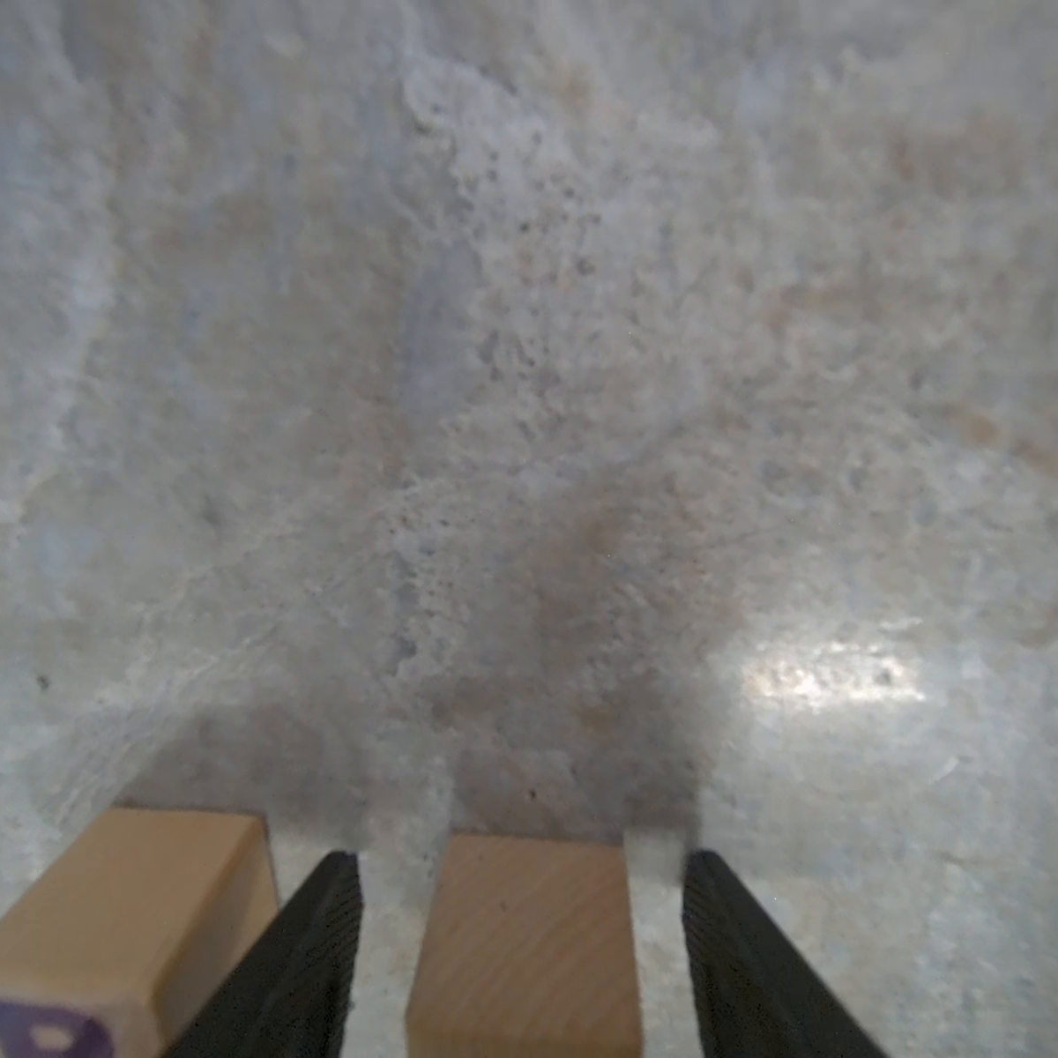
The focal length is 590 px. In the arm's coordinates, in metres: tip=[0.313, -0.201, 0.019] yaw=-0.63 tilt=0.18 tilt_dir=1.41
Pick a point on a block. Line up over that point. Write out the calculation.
Block: pixel (528, 953)
Going straight down, the gripper lands at: (525, 874)
Gap right in the image ~ 0.002 m
Gap up in the image ~ 0.003 m
Image right, in the arm's axes = (cos(yaw), sin(yaw)) = (cos(-0.63), sin(-0.63)) = (0.808, -0.589)
Image up, in the arm's axes = (-sin(yaw), cos(yaw)) = (0.589, 0.808)
Move = gap right * image right + gap up * image up = 0.002 * (0.808, -0.589) + 0.003 * (0.589, 0.808) = (0.003, 0.001) m
Goal = tip + move = (0.313, -0.201) + (0.003, 0.001) = (0.316, -0.200) m
Distance to move = sqrt(0.003**2 + 0.001**2) = 0.003 m
Lined up before moving (within 0.02 m)? 0.003 < 0.02, so yes
